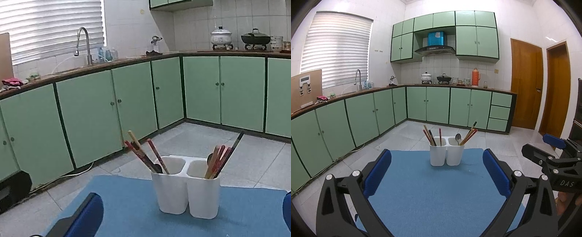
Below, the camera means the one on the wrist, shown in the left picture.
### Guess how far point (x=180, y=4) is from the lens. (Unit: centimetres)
230.8

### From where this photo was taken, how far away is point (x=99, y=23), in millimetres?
2187

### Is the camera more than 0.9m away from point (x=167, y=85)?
yep

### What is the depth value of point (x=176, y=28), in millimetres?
2892

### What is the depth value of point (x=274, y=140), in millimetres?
1746

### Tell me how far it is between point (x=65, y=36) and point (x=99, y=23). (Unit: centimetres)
40.8

